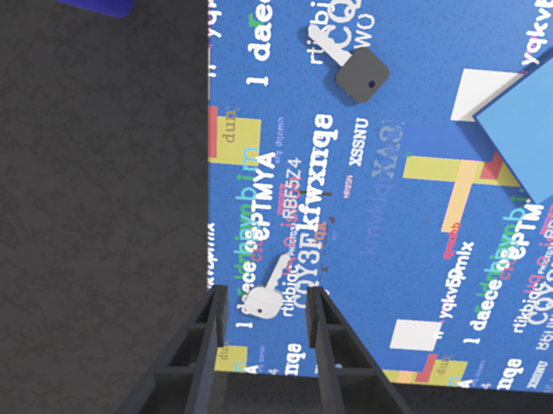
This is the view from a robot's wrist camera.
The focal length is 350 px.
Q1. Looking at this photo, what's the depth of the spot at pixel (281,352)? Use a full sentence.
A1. The spot at pixel (281,352) is at a depth of 28.5 cm.

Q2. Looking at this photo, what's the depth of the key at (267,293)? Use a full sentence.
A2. The key at (267,293) is at a depth of 25.9 cm.

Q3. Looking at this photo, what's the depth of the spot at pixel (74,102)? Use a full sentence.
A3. The spot at pixel (74,102) is at a depth of 98.5 cm.

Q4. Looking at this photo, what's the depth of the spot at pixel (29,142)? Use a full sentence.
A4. The spot at pixel (29,142) is at a depth of 103.2 cm.

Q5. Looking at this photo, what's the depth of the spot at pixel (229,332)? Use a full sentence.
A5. The spot at pixel (229,332) is at a depth of 27.8 cm.

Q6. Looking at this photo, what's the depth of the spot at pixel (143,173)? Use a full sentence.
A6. The spot at pixel (143,173) is at a depth of 106.5 cm.

